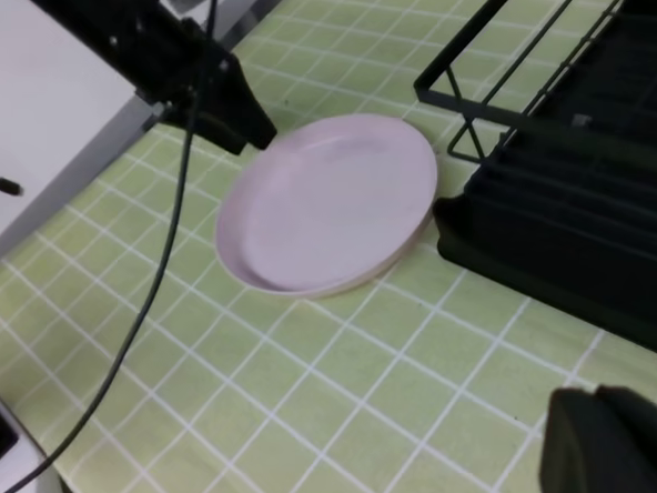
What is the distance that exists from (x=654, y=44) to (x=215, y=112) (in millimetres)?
317

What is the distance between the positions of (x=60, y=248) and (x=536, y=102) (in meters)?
0.436

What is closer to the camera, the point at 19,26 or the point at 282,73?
the point at 282,73

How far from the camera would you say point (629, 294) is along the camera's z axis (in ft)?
1.275

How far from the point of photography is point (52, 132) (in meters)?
0.756

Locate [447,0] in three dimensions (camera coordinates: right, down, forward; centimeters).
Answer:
(11.1, -22.9, 64.0)

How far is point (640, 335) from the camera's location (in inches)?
14.50

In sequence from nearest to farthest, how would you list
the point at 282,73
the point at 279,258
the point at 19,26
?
the point at 279,258
the point at 282,73
the point at 19,26

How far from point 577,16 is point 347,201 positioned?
0.242m

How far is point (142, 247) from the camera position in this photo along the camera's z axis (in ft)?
1.922

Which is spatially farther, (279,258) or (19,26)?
(19,26)

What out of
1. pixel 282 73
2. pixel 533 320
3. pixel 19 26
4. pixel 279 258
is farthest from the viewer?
pixel 19 26

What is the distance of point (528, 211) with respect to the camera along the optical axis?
0.448 metres

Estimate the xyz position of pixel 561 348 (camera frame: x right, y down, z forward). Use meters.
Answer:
(0.133, 0.058, 0.389)

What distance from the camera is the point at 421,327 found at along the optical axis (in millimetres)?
431

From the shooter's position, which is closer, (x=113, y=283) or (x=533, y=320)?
(x=533, y=320)

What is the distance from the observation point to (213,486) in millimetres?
420

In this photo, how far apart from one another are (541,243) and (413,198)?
0.102m

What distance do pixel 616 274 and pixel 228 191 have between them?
301 millimetres

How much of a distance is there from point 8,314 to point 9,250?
101 mm

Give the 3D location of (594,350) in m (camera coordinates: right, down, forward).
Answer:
(0.149, 0.058, 0.381)

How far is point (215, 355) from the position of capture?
0.481 m

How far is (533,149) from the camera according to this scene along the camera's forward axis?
478 mm
